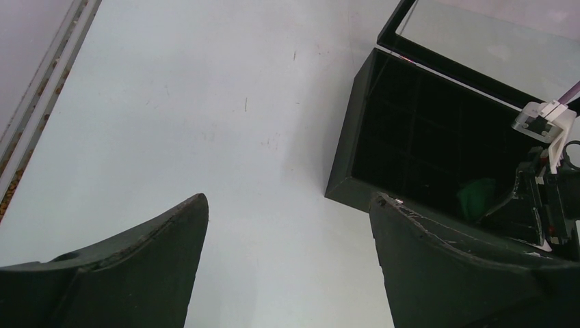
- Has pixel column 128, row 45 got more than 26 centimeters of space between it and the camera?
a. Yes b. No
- a.
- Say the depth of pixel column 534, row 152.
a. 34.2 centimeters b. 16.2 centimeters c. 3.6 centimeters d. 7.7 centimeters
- a.
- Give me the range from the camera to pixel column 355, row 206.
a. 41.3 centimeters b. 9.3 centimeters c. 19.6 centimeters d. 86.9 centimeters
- a.
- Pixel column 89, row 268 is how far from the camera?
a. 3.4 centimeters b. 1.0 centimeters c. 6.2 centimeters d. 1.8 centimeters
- c.
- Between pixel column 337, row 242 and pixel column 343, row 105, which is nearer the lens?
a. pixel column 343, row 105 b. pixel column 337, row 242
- b.
